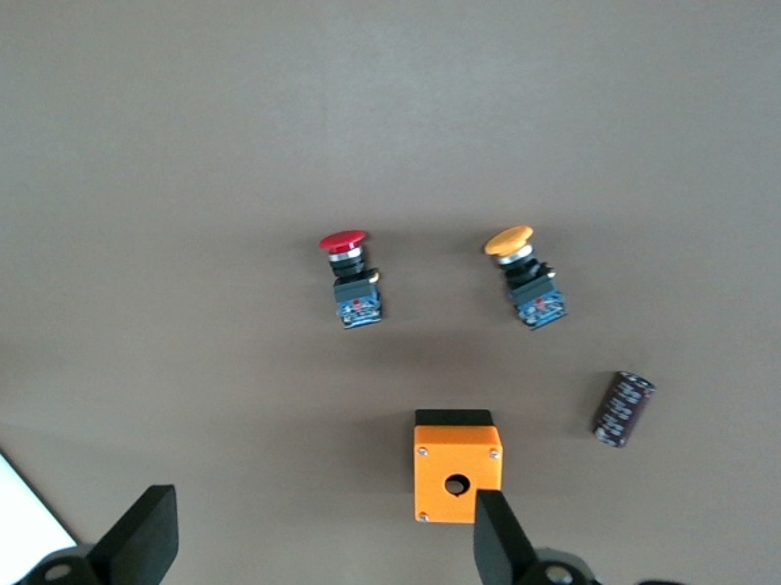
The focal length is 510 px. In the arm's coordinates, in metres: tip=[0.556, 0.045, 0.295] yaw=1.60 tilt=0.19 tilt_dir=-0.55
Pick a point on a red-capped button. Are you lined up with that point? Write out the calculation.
Red-capped button: pixel (341, 242)
Going straight down, the gripper lands at: (383, 293)
Error right in the image ≈ -0.032 m
Error up in the image ≈ 0.050 m
Image right, in the arm's axes = (cos(yaw), sin(yaw)) = (cos(1.60), sin(1.60)) = (-0.029, 1.000)
Image up, in the arm's axes = (-sin(yaw), cos(yaw)) = (-1.000, -0.029)
Move = error right × image right + error up × image up = -0.032 × (-0.029, 1.000) + 0.050 × (-1.000, -0.029) = (-0.049, -0.033) m
Goal = tip + move = (0.556, 0.045) + (-0.049, -0.033) = (0.507, 0.012) m
Distance to move = √((-0.049)² + (-0.033)²) = 0.059 m
Lined up (within 0.02 m)? 0.059 ≥ 0.02, so no
